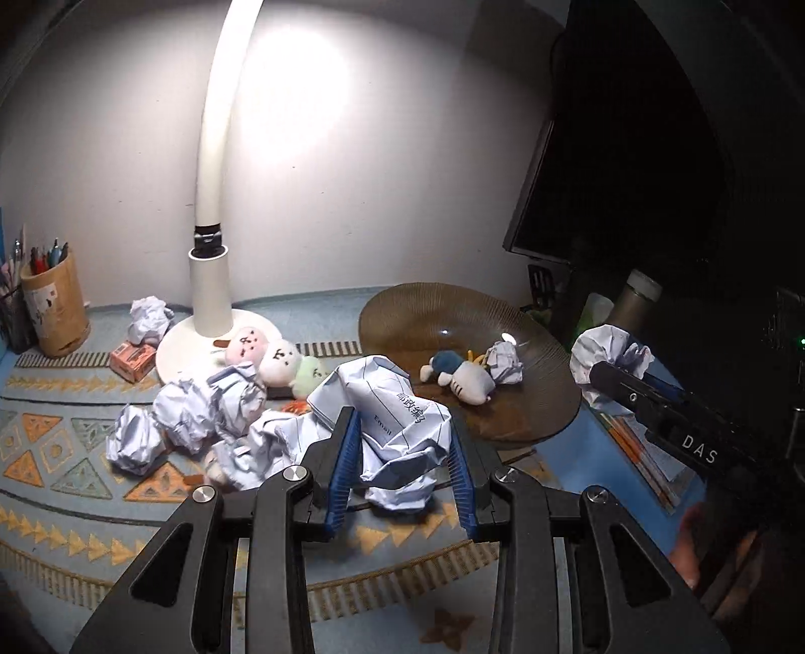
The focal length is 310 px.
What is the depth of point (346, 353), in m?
0.381
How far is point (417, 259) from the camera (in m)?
0.459
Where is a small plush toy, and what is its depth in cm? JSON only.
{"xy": [468, 380], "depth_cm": 33.2}
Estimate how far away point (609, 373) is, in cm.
15.9
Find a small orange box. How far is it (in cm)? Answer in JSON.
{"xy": [135, 361], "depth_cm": 24.6}
